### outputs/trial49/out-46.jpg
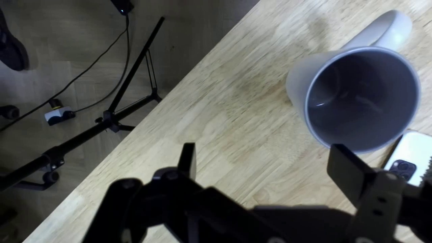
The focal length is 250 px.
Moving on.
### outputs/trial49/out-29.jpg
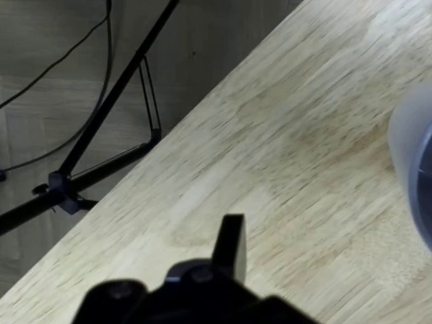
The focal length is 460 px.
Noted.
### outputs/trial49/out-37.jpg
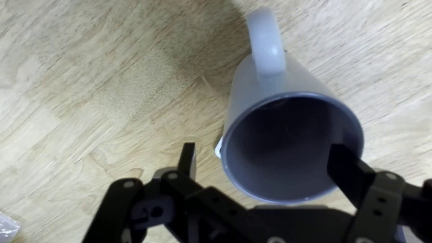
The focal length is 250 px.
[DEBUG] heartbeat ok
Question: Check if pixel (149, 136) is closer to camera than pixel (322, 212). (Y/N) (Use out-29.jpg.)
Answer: N.

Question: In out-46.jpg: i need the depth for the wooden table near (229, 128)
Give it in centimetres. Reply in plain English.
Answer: Roughly 34.0 cm from the viewpoint.

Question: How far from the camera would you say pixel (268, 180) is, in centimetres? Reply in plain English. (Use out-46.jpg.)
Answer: Roughly 35.7 cm from the viewpoint.

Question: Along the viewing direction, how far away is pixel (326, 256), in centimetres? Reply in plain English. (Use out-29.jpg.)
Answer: The camera is 30.8 cm from pixel (326, 256).

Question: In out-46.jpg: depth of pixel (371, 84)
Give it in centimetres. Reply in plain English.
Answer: Estimated at 24.0 cm.

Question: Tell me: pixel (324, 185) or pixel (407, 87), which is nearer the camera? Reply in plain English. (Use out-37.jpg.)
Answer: Pixel (324, 185) sits closer.

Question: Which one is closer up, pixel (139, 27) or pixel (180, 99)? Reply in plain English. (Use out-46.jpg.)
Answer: I'd say pixel (180, 99).

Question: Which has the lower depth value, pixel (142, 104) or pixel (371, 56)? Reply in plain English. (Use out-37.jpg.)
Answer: Pixel (371, 56) is closer to the camera.

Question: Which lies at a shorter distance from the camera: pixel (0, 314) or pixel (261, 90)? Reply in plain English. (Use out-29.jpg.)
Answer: Pixel (261, 90), it seems.

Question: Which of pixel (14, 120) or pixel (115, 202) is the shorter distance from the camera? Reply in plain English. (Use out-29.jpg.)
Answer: Looks like pixel (115, 202).

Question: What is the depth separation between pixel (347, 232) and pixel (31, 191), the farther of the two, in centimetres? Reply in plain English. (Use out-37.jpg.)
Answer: Just about 30.8 cm.

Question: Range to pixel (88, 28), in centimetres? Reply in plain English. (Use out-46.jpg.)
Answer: Pixel (88, 28) sits about 100.7 cm away.

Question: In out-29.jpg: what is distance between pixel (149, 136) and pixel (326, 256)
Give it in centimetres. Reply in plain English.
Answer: I'd say 80.1 cm.

